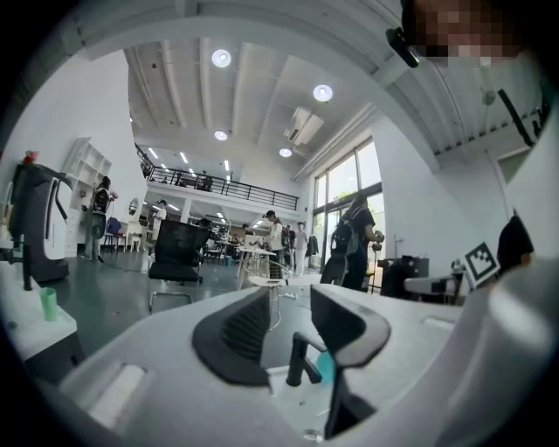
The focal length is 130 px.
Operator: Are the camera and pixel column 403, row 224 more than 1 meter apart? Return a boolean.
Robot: True
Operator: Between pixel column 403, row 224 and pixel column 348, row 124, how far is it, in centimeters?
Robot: I get 322.9 centimeters.
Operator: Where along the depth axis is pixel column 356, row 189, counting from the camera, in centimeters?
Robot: About 366.5 centimeters.
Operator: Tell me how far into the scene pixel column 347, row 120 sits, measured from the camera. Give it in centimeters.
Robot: Around 350.2 centimeters.
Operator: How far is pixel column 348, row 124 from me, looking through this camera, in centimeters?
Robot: Depth: 319.5 centimeters.
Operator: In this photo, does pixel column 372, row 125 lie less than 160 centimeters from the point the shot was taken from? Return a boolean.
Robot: False
